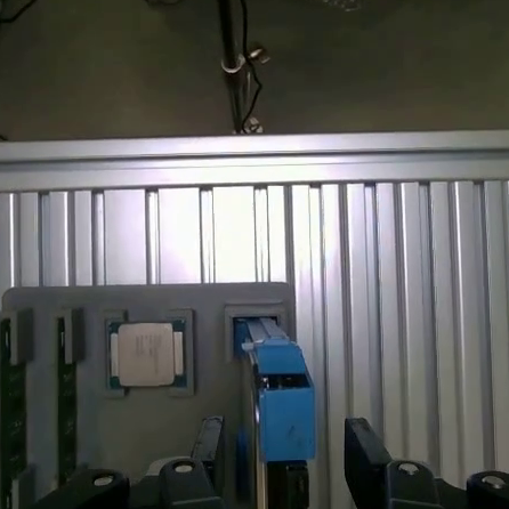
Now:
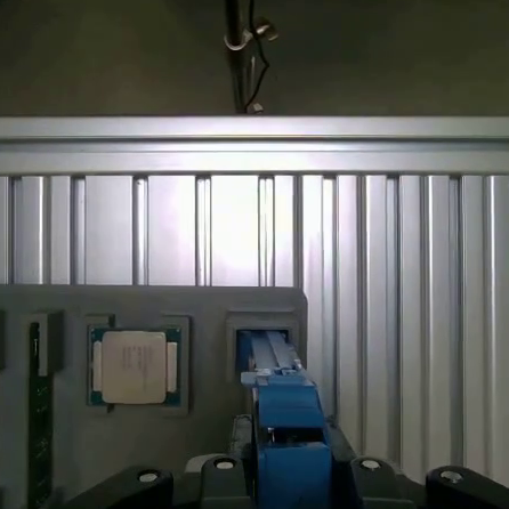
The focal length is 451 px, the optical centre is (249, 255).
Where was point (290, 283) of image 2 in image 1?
[283, 280]
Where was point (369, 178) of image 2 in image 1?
[349, 186]
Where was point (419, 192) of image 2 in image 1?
[393, 197]
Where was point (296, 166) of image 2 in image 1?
[285, 177]
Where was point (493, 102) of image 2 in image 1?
[480, 111]
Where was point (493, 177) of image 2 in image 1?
[457, 183]
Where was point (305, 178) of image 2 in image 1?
[294, 188]
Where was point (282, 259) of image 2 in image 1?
[276, 259]
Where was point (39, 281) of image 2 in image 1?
[65, 283]
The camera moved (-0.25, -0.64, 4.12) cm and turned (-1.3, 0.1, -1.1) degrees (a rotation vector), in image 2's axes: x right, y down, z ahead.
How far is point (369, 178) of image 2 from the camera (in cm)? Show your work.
In image 1: (349, 186)
Lens distortion: small
Without the rotation = (349, 186) rotated by (1.3, -0.1, 1.1) degrees = (350, 177)
Parallax in x = 350 − 369 = -19 px
Pixels from centre = 350 − 249 = 101 px
Depth = (focal length × move right − pixels from centre × move ahead) ÷ parallax = (451 × (-0.25) − 101 × 4.12) ÷ (-19) = (-112.75 − 416.12) ÷ (-19) = -528.87 ÷ (-19) = 27.8 cm
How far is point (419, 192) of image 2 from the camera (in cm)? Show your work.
In image 1: (393, 197)
Lens distortion: small
Without the rotation = (393, 197) rotated by (1.3, -0.1, 1.1) degrees = (394, 189)
Parallax in x = 394 − 419 = -25 px
Pixels from centre = 394 − 249 = 145 px
Depth = (focal length × move right − pixels from centre × move ahead) ÷ parallax = (451 × (-0.25) − 145 × 4.12) ÷ (-25) = (-112.75 − 597.4) ÷ (-25) = -710.15 ÷ (-25) = 28.4 cm
